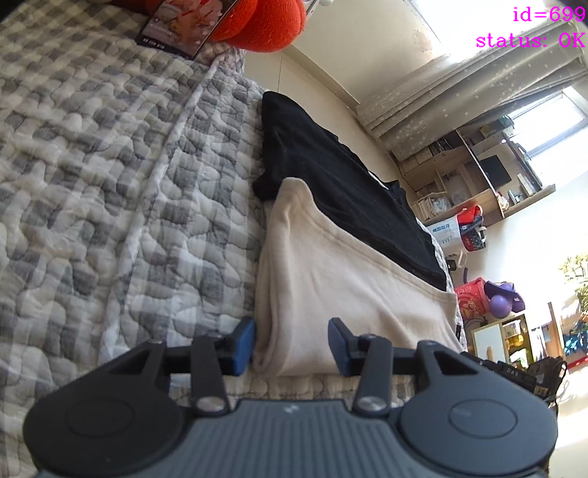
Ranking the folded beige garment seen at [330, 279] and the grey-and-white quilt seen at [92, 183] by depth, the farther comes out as the folded beige garment.
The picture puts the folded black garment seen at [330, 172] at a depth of 11.4 inches.
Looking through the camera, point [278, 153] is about 8.9 inches away.
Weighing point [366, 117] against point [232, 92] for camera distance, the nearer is point [232, 92].
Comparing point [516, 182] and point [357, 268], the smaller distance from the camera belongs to point [357, 268].
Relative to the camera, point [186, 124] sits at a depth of 7.6 inches.
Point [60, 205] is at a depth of 4.4 inches.
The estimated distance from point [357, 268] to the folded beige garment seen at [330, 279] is 1.8 inches.
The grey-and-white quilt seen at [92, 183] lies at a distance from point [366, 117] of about 90.8 inches.
